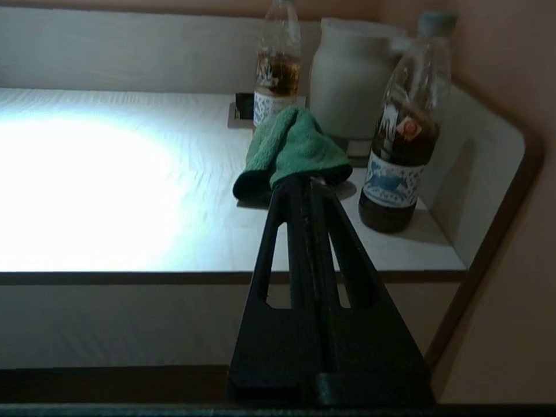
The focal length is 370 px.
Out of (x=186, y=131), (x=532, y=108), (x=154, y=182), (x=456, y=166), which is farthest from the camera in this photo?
(x=186, y=131)

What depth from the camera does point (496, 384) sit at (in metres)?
0.39

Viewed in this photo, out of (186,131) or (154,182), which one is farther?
(186,131)

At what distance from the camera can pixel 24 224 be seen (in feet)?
1.36

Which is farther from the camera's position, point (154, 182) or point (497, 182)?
point (154, 182)

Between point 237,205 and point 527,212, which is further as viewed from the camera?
point 237,205

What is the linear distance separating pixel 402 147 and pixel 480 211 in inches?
4.12

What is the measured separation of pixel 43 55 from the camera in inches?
28.43

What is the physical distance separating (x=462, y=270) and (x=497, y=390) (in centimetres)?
13.2

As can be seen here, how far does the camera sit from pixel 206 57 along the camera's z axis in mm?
745

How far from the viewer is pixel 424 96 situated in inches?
13.80

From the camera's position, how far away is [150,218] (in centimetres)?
43.7

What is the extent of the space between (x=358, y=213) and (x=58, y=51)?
66.4cm

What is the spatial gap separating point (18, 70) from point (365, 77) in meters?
0.69

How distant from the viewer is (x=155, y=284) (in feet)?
1.24

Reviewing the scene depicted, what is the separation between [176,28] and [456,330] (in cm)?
69.4

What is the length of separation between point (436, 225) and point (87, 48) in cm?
70.8

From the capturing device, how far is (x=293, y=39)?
50.5cm

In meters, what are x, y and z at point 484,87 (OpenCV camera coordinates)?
(0.221, -0.130, 0.399)

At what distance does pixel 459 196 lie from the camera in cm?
41.3

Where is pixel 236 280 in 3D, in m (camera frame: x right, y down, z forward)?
(-0.043, 0.074, 0.381)

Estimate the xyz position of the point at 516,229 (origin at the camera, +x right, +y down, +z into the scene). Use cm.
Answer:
(23.3, 2.1, 36.4)

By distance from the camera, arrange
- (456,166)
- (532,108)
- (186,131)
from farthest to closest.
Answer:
1. (186,131)
2. (456,166)
3. (532,108)
